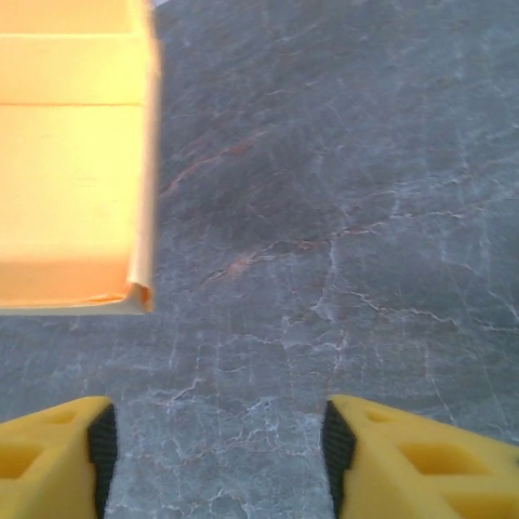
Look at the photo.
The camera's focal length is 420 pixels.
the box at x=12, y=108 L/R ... Left
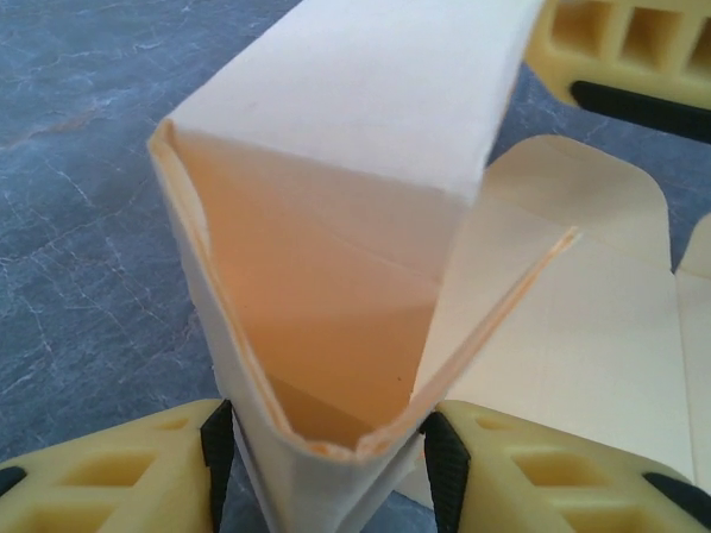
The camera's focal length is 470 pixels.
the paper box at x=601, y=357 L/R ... Right
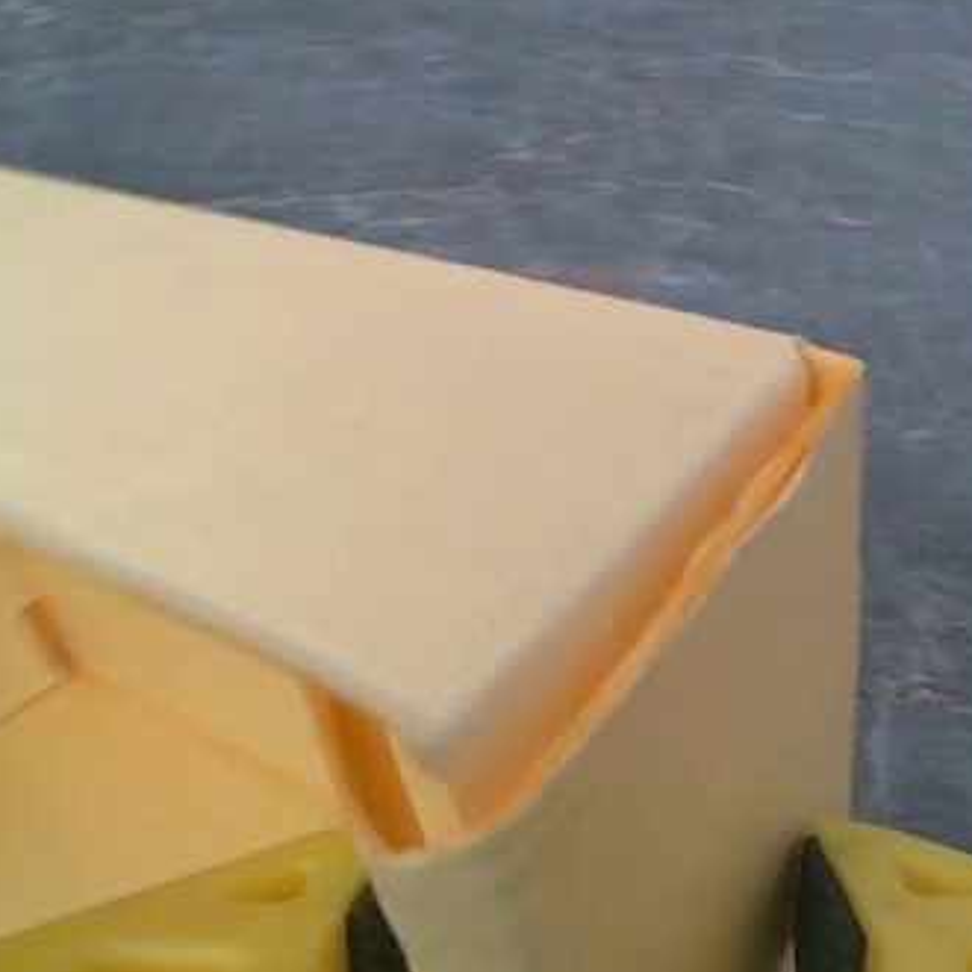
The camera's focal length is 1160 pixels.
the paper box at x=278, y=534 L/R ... Left
